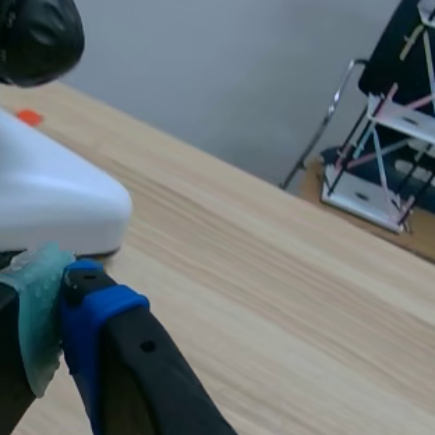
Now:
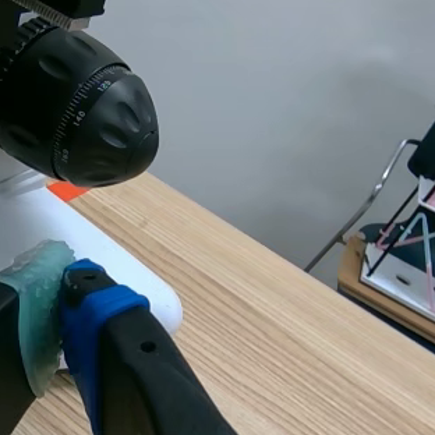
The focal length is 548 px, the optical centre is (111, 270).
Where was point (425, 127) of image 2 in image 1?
[372, 46]
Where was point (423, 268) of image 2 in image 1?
[378, 182]
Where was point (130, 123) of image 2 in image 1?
[56, 21]
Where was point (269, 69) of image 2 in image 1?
[216, 4]
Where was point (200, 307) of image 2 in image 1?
[152, 208]
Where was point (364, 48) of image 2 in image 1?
out of view
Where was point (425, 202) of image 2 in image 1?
[375, 117]
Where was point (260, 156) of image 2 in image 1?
[216, 94]
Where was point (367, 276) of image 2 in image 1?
[327, 196]
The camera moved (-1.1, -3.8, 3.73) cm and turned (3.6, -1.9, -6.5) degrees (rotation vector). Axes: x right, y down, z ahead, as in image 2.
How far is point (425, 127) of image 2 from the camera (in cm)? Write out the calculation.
Same point in image 1: (372, 46)
Lens distortion: too large to triangulate
Estimated depth ≈ 106.6 cm
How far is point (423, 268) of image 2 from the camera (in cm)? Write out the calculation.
Same point in image 1: (378, 182)
Lens distortion: small
Corrected for the turn = (378, 182) rotated by (-3.6, 1.9, 6.5) degrees = (405, 248)
Disparity in y = 248 − 268 = -20 px
Pixels from centre = 248 − 270 = -22 px
Depth = (focal length × move down − pixels from centre × move ahead) ÷ disparity = (548 × (-3.8) − (-22) × 3.73) ÷ (-20) = (-2082.4 − (-82.06)) ÷ (-20) = -2000.34 ÷ (-20) = 100.0 cm
